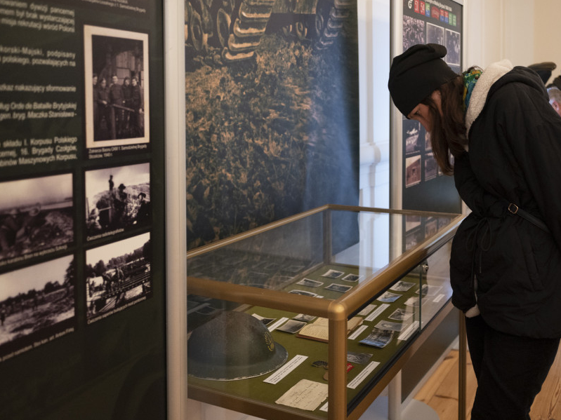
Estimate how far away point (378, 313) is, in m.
1.831
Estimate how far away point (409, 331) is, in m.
2.119
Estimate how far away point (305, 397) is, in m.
1.684
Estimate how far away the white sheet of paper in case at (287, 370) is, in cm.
174.4
